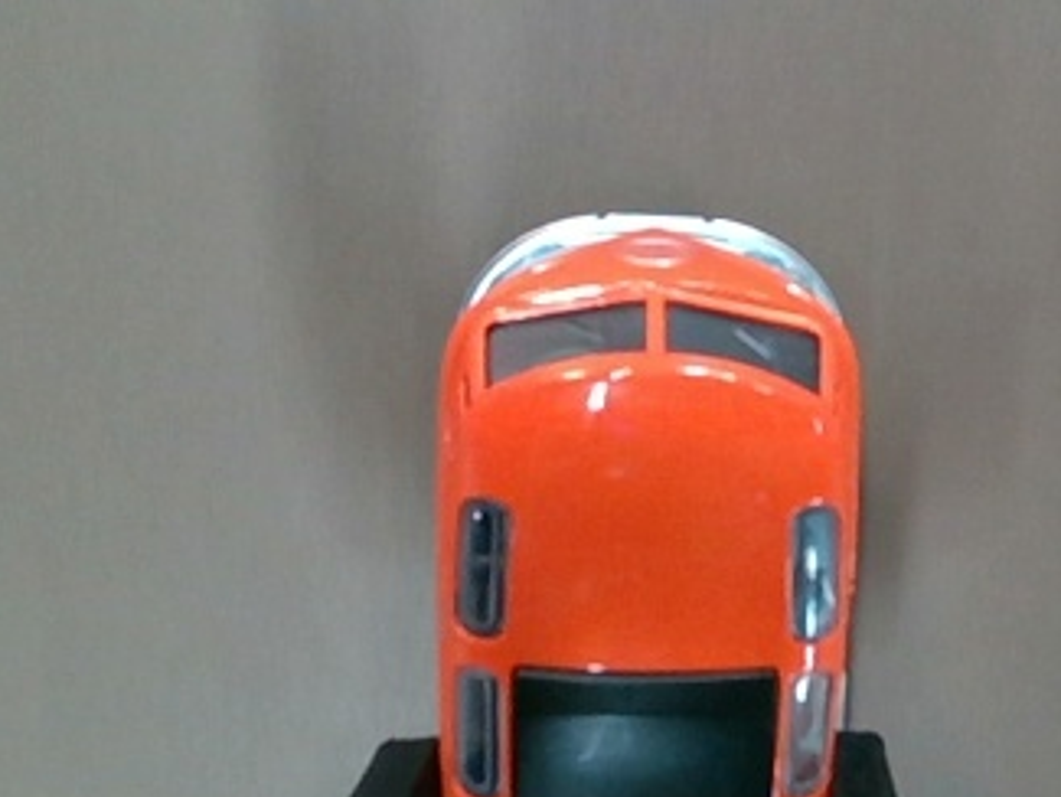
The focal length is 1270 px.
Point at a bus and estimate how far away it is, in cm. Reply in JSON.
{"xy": [648, 504], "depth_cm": 12.2}
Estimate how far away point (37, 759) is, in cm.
17.8
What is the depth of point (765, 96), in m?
0.169
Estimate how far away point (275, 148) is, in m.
0.167
